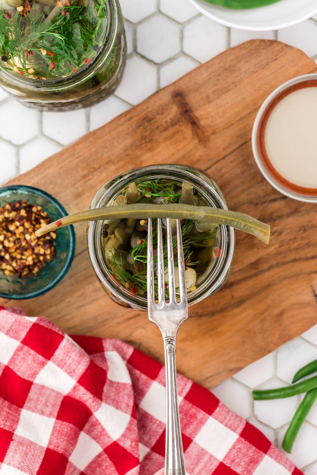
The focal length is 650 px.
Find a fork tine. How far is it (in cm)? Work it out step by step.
Pixel: (170, 264)
Edges: (168, 218), (172, 302)
Size in pixels = √((172 − 168)² + (302 − 218)²) = 84 px
True size ≈ 5.0 cm
Depth = focal length × true size ÷ size in pixels = 650 × 5.0 ÷ 84 = 38.7 cm
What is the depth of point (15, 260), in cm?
50.4
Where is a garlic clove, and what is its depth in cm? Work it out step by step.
Pixel: (187, 275)
Edges: (164, 275), (196, 278)
Size in pixels = √((196 − 164)² + (278 − 275)²) = 32 px
True size ≈ 2.0 cm
Depth = focal length × true size ÷ size in pixels = 650 × 2.0 ÷ 32 = 40.6 cm
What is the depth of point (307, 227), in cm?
48.5
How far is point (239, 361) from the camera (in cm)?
49.9
